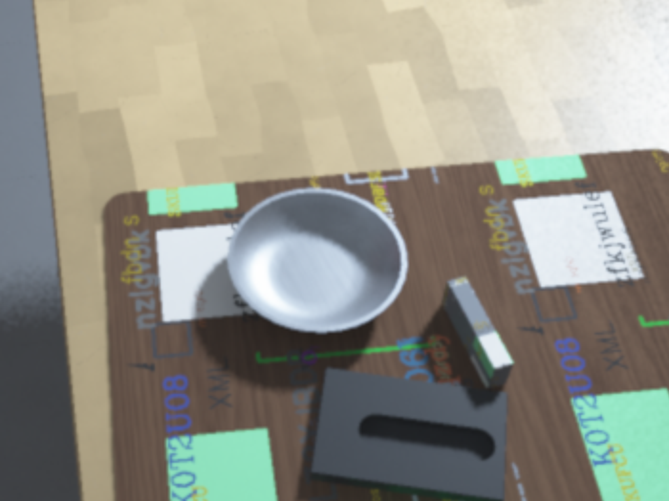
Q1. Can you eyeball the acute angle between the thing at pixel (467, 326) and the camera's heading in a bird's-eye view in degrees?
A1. 25

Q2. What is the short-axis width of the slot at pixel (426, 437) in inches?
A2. 0.8

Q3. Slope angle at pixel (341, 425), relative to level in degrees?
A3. 0

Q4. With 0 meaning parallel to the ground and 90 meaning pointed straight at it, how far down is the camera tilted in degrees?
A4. 52

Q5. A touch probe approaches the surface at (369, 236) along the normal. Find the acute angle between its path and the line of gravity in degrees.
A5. 39

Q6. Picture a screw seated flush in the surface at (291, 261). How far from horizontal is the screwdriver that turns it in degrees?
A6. 90

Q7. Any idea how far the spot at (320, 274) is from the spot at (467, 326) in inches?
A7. 3.9

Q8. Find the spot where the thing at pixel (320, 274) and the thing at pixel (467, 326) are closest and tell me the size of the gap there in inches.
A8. 1.0

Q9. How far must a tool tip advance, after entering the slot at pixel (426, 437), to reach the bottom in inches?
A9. 0.3

